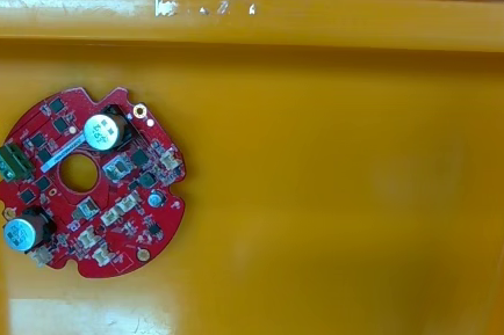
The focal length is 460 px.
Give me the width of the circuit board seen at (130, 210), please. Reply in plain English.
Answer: 84 mm
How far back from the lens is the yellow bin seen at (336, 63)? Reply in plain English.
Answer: Its depth is about 209 mm.
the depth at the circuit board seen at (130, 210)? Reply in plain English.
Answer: The circuit board seen at (130, 210) sits about 216 mm away.
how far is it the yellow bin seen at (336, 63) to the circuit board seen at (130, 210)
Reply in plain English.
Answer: Roughly 117 mm in a straight line.
